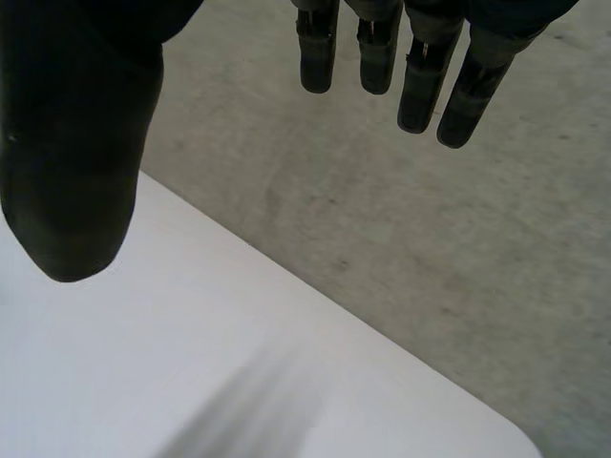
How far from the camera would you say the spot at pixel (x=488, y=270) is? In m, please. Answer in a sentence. The spot at pixel (x=488, y=270) sits 0.631m from the camera.
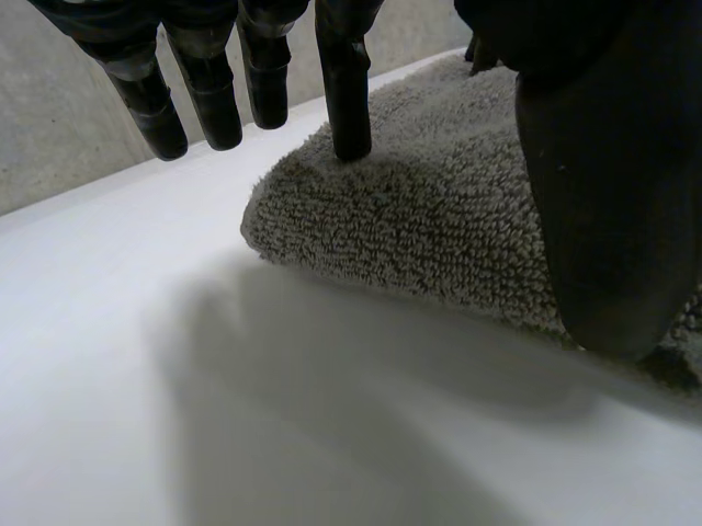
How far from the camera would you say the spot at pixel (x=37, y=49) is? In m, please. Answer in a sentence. The spot at pixel (x=37, y=49) sits 0.526m from the camera.
